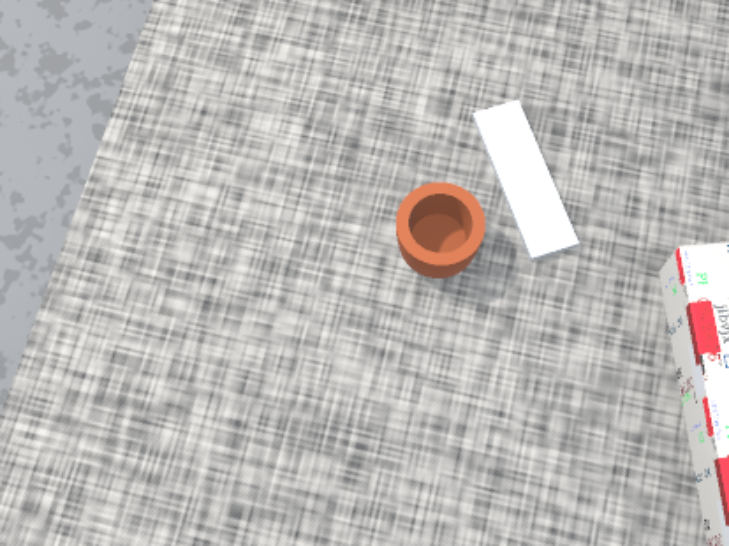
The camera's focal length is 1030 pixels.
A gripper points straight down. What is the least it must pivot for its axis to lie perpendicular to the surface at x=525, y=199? 0 deg.
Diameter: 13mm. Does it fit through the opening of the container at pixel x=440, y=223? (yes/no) Yes.
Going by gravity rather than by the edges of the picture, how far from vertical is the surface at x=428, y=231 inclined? 90 deg.
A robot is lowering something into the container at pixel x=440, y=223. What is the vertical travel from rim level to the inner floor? 17mm.
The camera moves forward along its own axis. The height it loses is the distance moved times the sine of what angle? 70 deg.
